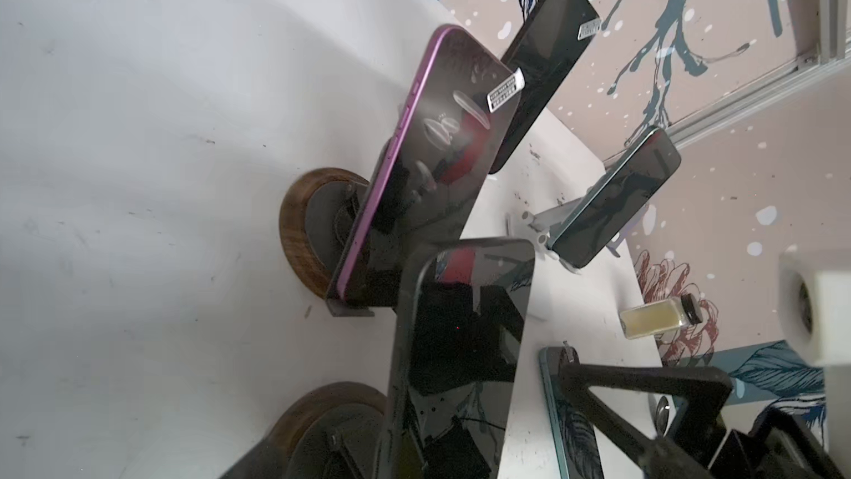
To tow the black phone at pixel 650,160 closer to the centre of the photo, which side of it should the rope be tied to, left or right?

left

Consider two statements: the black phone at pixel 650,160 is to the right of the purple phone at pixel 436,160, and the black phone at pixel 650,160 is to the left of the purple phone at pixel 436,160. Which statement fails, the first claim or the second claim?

the second claim

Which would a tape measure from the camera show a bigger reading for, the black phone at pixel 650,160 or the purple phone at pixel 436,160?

the black phone

